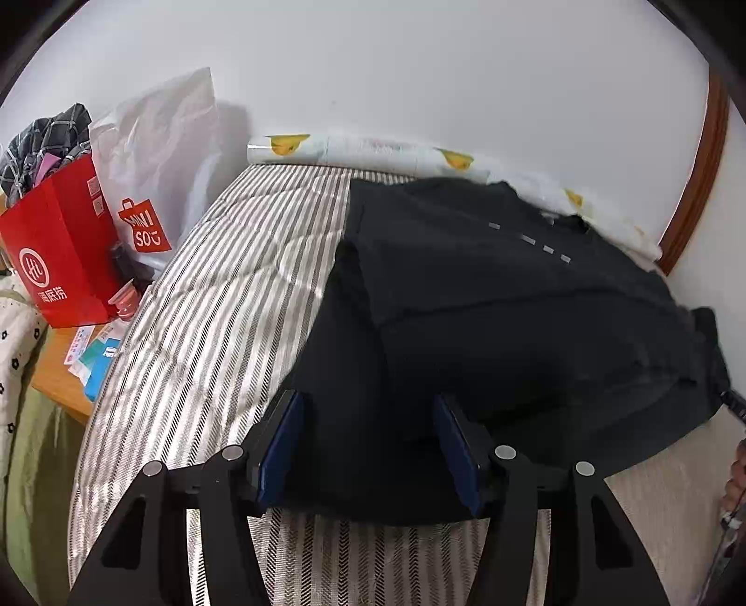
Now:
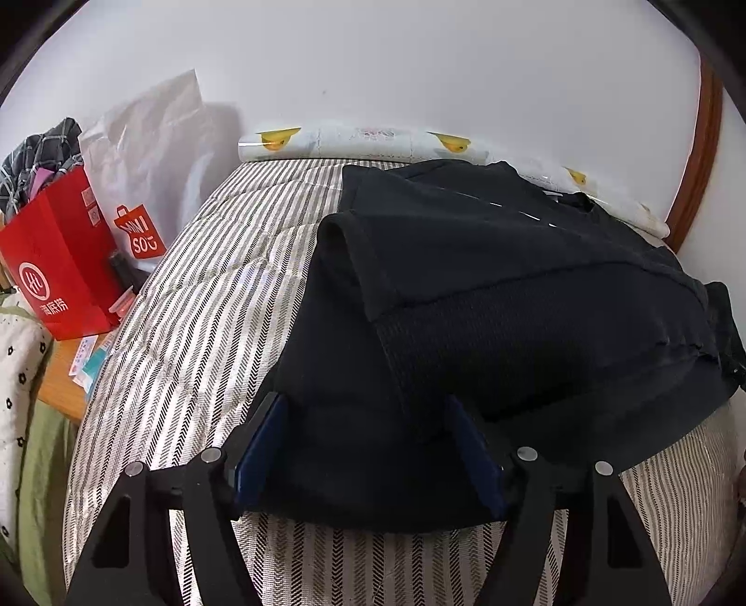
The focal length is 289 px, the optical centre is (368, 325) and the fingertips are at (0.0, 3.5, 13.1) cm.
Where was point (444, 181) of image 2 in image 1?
[446, 200]
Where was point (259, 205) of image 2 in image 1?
[268, 211]
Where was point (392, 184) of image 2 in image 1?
[397, 202]
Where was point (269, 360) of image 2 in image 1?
[282, 367]
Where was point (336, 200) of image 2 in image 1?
[343, 213]
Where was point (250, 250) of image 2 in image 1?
[261, 257]
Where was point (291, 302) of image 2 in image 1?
[301, 312]
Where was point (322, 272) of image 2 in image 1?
[336, 288]
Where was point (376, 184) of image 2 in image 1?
[382, 200]
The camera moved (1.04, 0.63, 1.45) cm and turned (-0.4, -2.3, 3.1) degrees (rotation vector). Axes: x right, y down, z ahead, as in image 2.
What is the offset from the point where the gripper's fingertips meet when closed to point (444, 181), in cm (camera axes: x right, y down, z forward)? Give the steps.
In image 1: (446, 200)
Lens distortion: too large to triangulate
Estimated depth: about 27.2 cm
Right of the camera: about 8.0 cm
Down from the camera: about -15.3 cm
Offset = (right, down, depth) - fingertips = (8.0, -15.3, 27.2) - (0.0, 3.5, 13.1) = (8.0, -18.8, 14.1) cm
Between the fingers? no
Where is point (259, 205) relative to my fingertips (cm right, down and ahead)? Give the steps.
In image 1: (268, 211)
Lens distortion: too large to triangulate
Estimated depth: about 24.6 cm
Right of the camera: about -10.4 cm
Down from the camera: about -11.6 cm
Offset = (right, down, depth) - fingertips = (-10.4, -11.6, 24.6) - (0.0, 3.5, 13.1) = (-10.4, -15.1, 11.5) cm
Between the fingers? no
